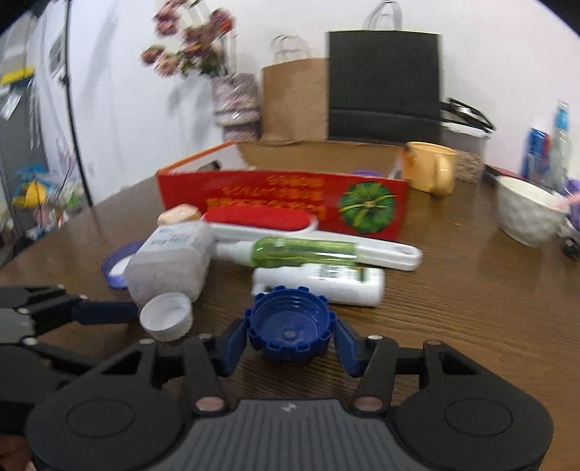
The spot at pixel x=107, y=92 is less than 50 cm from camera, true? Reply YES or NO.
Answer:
NO
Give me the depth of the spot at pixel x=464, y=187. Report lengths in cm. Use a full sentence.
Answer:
Relative to the camera, the spot at pixel x=464, y=187 sits at a depth of 44.3 cm.
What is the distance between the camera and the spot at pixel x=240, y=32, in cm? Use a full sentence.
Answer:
The spot at pixel x=240, y=32 is at a depth of 57.5 cm.
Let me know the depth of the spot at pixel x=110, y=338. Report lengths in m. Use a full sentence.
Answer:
The distance between the lens and the spot at pixel x=110, y=338 is 0.176 m.
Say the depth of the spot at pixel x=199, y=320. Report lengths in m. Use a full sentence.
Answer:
The distance from the camera to the spot at pixel x=199, y=320 is 0.194 m.
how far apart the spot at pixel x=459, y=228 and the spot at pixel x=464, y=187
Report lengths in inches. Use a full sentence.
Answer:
Taking depth into account, the spot at pixel x=459, y=228 and the spot at pixel x=464, y=187 are 8.6 in apart.
